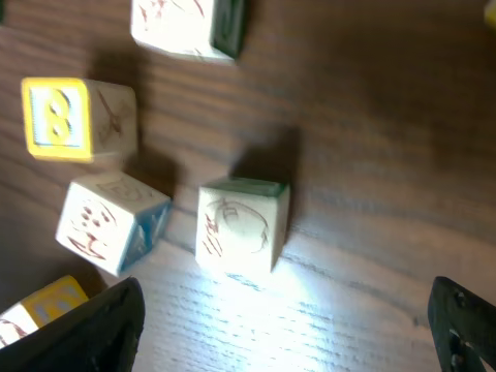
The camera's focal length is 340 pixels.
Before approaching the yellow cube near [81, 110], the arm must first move 3.0 in left and 1.7 in up.
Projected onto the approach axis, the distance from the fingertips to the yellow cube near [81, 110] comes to 2.2 in.
